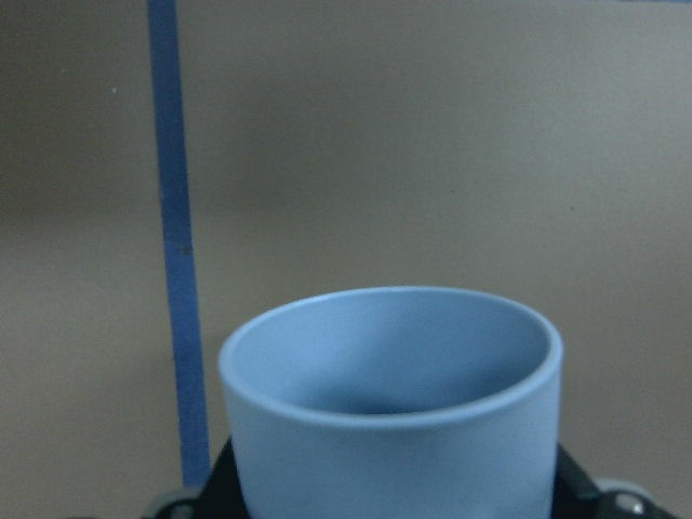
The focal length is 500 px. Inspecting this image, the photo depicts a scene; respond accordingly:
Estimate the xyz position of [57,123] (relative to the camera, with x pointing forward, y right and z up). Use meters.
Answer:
(0.176, -0.102, 0.048)

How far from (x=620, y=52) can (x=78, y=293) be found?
0.779ft

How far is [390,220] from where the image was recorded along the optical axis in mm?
196

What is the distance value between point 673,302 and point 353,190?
0.487 feet

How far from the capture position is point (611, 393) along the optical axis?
8.36 inches

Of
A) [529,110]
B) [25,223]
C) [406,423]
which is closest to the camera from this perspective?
[406,423]

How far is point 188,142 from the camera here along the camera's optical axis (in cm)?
18.4

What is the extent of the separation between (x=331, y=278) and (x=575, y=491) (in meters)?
0.108

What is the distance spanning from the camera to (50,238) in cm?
17.5

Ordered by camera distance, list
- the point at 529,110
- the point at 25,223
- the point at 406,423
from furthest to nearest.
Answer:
the point at 529,110, the point at 25,223, the point at 406,423

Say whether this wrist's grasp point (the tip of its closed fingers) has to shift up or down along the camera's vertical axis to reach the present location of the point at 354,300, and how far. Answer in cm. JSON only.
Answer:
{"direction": "up", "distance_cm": 4.5}

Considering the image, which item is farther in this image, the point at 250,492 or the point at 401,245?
the point at 401,245

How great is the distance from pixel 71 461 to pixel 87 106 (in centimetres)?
12.6

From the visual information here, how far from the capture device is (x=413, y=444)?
0.309 ft

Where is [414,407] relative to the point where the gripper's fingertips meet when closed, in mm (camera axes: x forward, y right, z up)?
(-4, 9, 12)

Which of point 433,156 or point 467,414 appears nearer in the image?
point 467,414

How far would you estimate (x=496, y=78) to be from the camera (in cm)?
20.4

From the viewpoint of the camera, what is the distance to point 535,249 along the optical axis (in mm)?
207

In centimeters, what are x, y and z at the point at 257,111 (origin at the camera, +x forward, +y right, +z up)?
(18.8, -3.4, 5.6)

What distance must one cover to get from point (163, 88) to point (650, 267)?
0.211 metres

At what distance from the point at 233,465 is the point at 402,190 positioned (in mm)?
118

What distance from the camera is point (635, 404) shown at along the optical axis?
0.703 ft

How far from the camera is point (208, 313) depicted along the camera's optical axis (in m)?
0.184

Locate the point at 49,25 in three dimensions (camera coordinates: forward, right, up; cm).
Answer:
(17.5, -10.5, 8.3)

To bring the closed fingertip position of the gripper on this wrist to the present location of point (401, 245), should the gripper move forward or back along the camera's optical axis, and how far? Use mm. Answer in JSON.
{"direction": "forward", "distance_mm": 37}

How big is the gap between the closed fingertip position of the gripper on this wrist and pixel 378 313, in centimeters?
4.1
